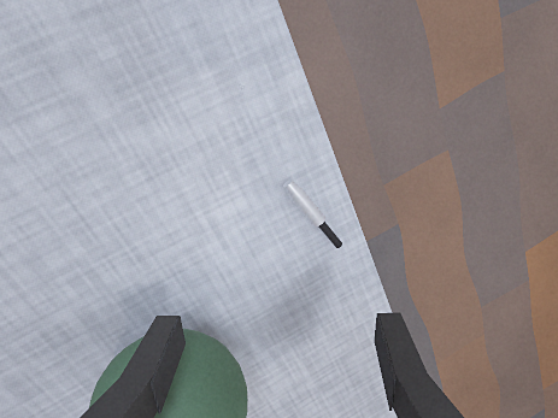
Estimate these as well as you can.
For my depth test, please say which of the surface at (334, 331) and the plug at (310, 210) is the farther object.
the surface at (334, 331)

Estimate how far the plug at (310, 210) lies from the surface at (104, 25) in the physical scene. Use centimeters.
~10.5 cm

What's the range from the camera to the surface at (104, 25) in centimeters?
~14.5 cm

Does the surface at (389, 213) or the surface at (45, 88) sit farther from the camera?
the surface at (389, 213)

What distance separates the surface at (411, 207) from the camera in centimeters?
~20.4 cm

